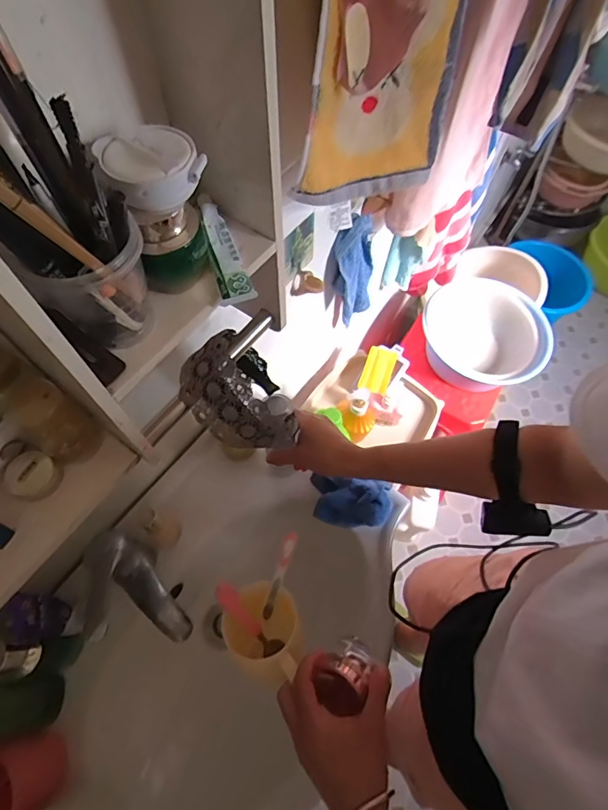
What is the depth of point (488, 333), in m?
1.06
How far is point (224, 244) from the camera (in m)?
0.34
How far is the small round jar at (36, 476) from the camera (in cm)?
38.5
